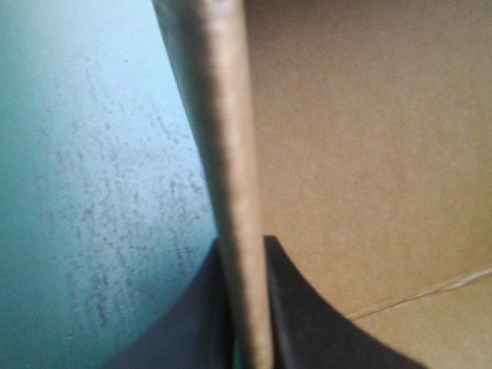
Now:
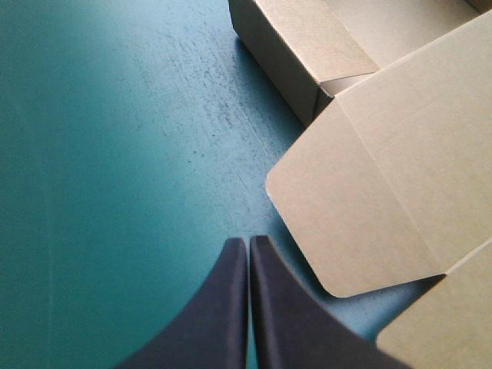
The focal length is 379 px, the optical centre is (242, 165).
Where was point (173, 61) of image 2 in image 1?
[35, 182]
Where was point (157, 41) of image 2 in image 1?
[17, 139]
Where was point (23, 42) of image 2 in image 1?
out of view
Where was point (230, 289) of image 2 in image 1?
on the gripper
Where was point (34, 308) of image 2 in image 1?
out of view
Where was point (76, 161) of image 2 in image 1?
out of view
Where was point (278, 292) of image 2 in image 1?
on the gripper
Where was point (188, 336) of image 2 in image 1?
on the gripper
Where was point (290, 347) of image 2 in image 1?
on the gripper
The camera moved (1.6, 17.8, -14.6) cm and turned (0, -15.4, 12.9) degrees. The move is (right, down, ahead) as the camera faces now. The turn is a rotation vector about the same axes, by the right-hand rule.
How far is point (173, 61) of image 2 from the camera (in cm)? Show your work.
In image 1: (35, 182)
Lens distortion: small
Without the rotation = (35, 182) rotated by (0, 15.4, -12.9) degrees = (160, 211)
Parallax in y = 211 - 61 = 150 px
Pixels from centre = 211 - 165 = 46 px
Depth = (focal length * move down - pixels from centre * move ahead) / parallax = (379 * 17.8 - 46 * (-14.6)) / 150 = (6746.2 - (-671.6)) / 150 = 7417.8 / 150 = 49.5 cm
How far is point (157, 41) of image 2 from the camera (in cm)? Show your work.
In image 1: (17, 139)
Lens distortion: small
Without the rotation = (17, 139) rotated by (0, 15.4, -12.9) degrees = (138, 177)
Parallax in y = 177 - 41 = 136 px
Pixels from centre = 177 - 165 = 12 px
Depth = (focal length * move down - pixels from centre * move ahead) / parallax = (379 * 17.8 - 12 * (-14.6)) / 136 = (6746.2 - (-175.2)) / 136 = 6921.4 / 136 = 50.9 cm
